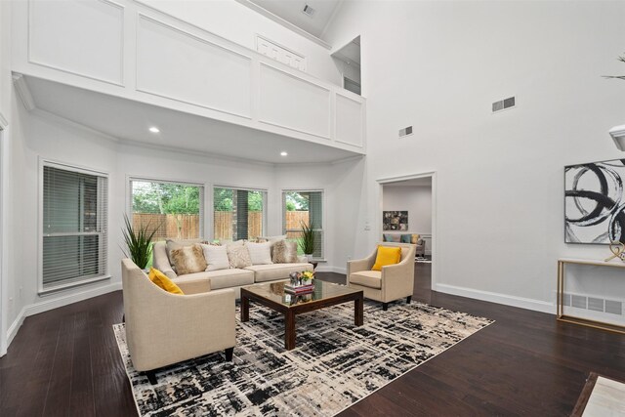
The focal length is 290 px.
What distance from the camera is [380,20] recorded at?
21.5 ft

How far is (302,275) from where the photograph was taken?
11.6ft

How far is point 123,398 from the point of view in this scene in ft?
6.87

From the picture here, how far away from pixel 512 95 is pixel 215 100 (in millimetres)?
4433

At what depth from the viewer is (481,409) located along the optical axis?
78.2 inches

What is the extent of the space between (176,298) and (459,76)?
5441 millimetres

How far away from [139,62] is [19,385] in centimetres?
344

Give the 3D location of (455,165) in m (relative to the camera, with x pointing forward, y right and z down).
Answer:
(5.08, 2.50, -0.75)

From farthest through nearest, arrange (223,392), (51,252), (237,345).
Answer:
(51,252), (237,345), (223,392)

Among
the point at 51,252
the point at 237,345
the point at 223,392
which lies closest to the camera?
the point at 223,392

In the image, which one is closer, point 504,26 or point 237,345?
point 237,345

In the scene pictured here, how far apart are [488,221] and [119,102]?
18.1 feet

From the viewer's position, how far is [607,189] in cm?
353

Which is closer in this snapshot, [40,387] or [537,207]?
[40,387]

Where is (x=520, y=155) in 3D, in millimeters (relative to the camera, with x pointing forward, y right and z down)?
(4297, 3067, -779)

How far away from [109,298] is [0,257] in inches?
89.7

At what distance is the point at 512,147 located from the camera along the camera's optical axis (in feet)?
14.4

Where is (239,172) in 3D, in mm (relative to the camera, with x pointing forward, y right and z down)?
(6855, -1715, -852)

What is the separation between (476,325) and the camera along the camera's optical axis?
3527 mm

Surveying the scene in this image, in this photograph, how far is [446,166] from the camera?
520 cm

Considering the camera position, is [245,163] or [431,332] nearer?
[431,332]

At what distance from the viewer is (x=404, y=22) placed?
19.6 feet

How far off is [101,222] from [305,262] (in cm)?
366
